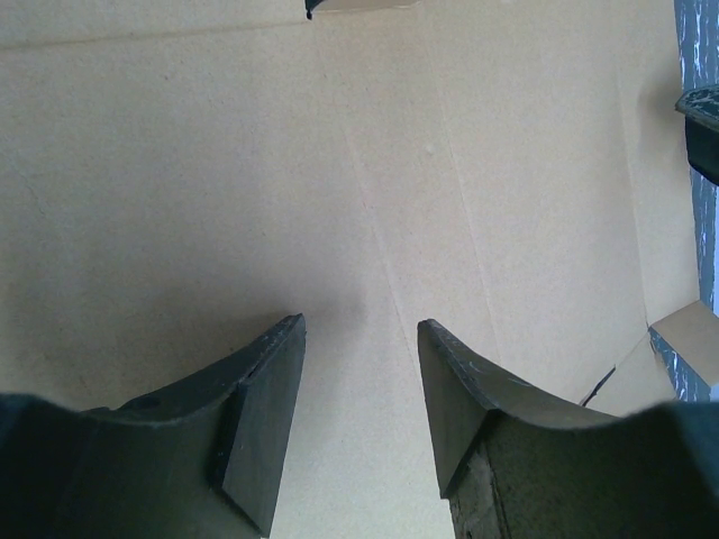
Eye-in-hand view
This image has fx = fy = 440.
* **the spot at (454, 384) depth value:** 4 in
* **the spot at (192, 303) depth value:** 5 in
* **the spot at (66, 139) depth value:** 4 in
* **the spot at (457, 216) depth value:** 8 in
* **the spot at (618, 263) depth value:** 13 in
